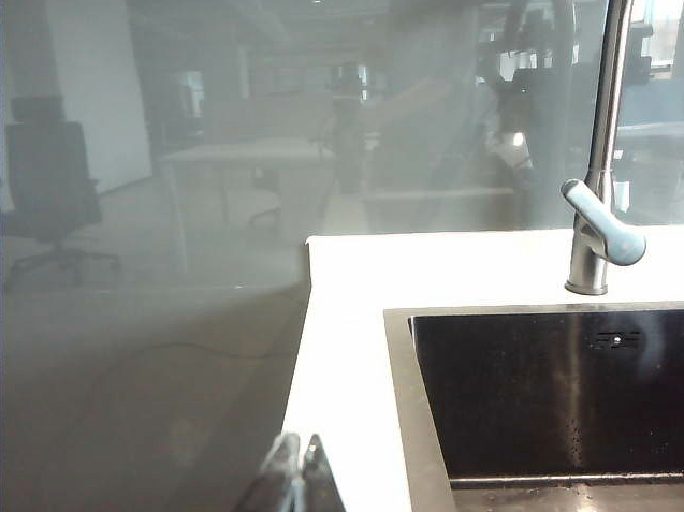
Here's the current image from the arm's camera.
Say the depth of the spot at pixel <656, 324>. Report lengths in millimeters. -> From where the picture was taken, the spot at pixel <656, 324> is about 498 mm away.
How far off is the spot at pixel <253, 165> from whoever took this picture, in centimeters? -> The depth of the spot at pixel <253, 165> is 60 cm.
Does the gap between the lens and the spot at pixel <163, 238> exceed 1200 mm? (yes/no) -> no
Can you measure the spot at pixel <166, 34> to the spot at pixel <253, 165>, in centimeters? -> Taking depth into account, the spot at pixel <166, 34> and the spot at pixel <253, 165> are 17 cm apart.
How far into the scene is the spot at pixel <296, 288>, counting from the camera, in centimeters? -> In camera coordinates, the spot at pixel <296, 288> has a depth of 64 cm.
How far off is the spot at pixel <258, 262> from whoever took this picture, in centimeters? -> The spot at pixel <258, 262> is at a depth of 63 cm.
